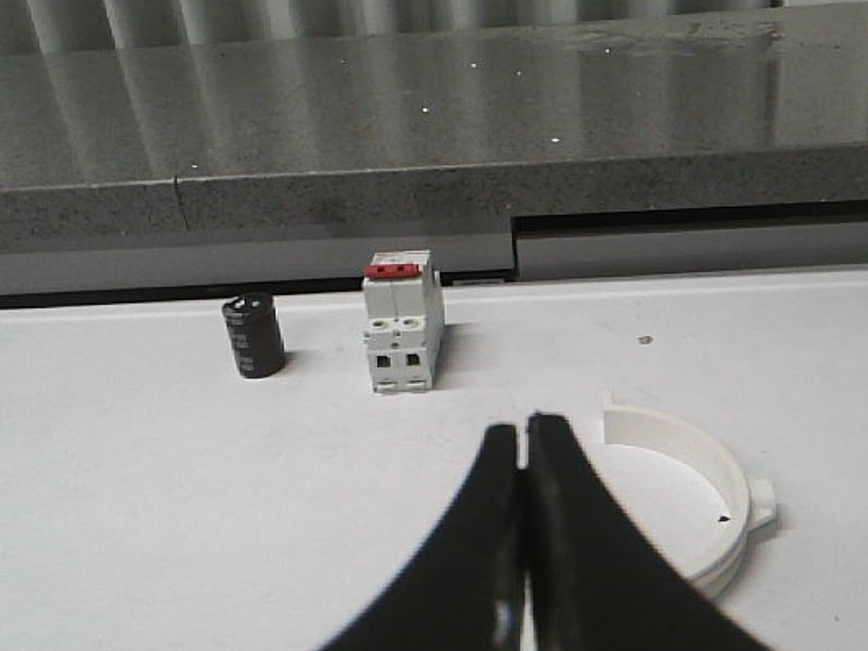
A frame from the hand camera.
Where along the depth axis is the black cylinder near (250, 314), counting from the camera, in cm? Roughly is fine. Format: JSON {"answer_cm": 49}
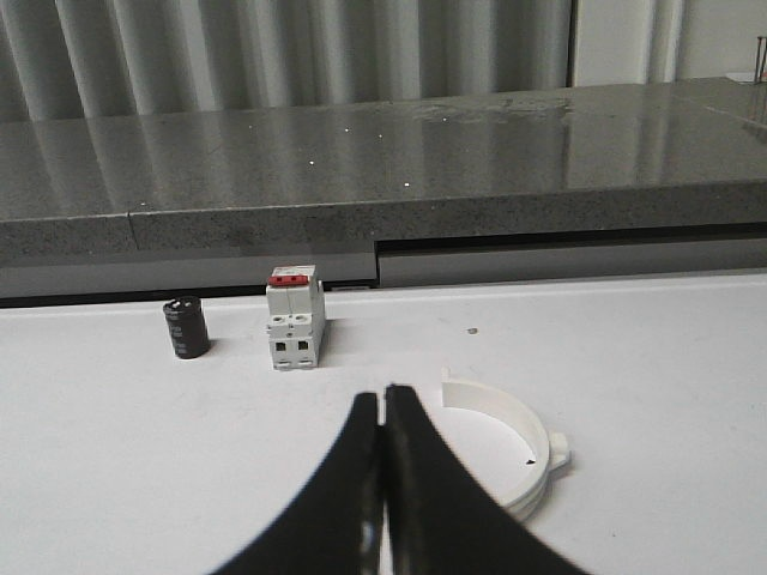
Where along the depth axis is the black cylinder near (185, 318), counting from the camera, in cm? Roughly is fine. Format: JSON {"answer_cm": 49}
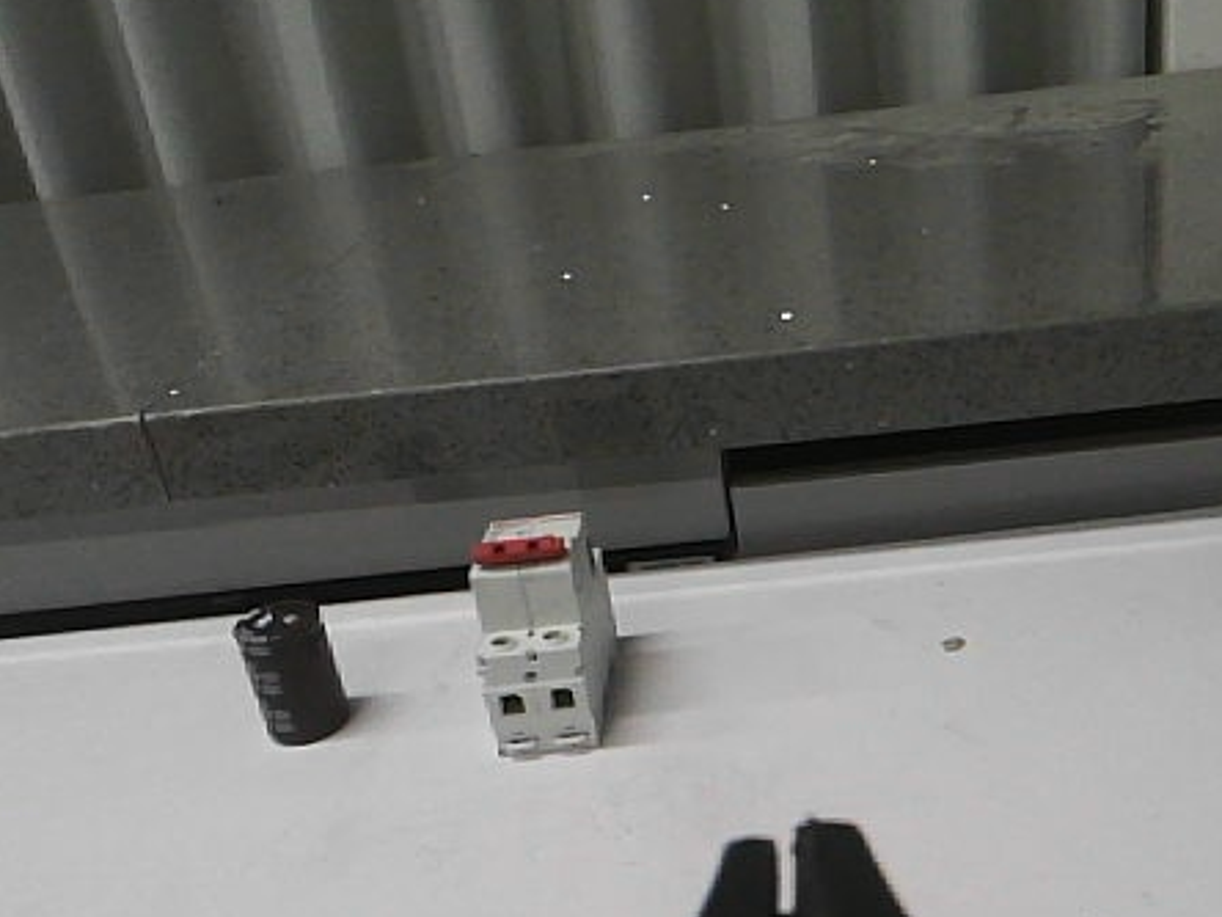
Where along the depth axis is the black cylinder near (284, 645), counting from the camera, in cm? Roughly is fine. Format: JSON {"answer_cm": 48}
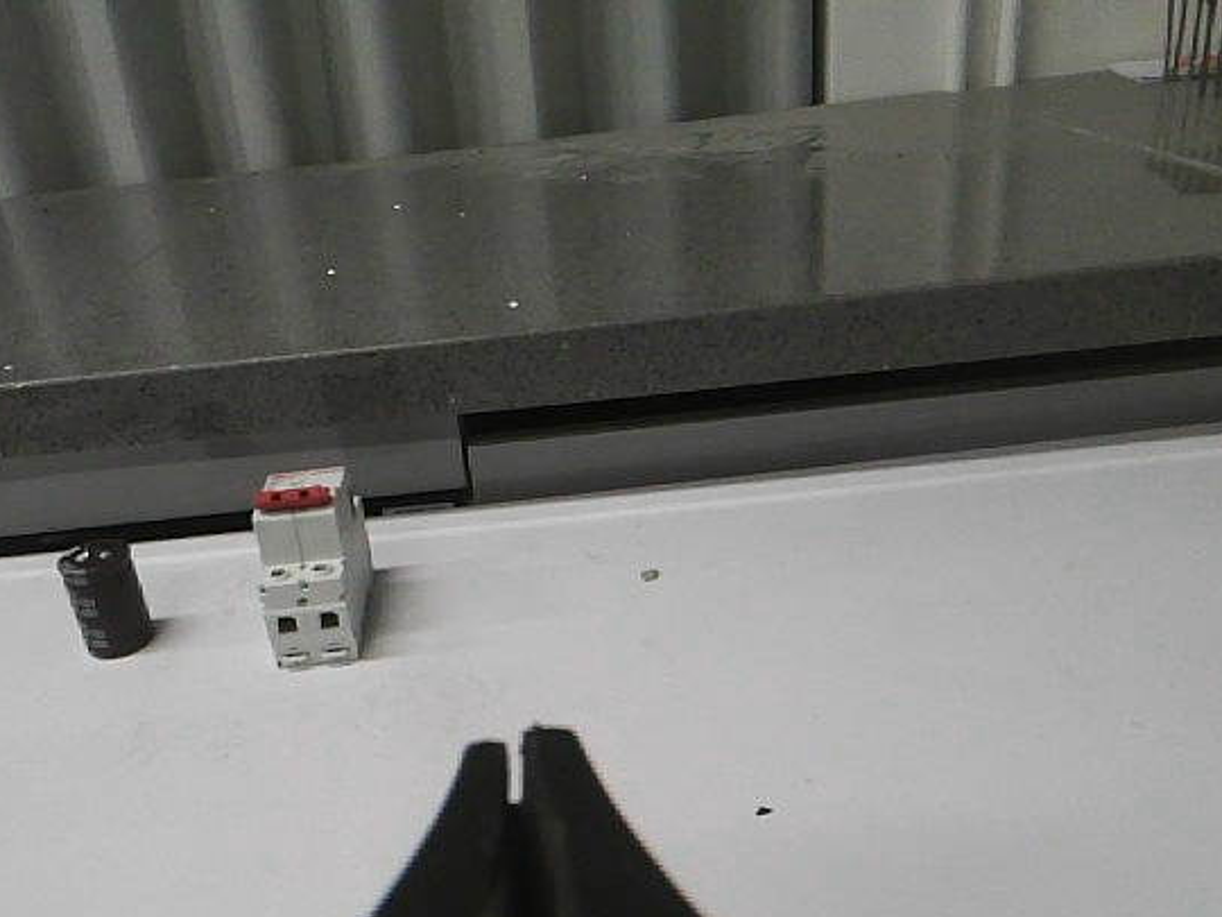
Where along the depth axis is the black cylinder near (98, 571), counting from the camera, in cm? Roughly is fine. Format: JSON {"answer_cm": 48}
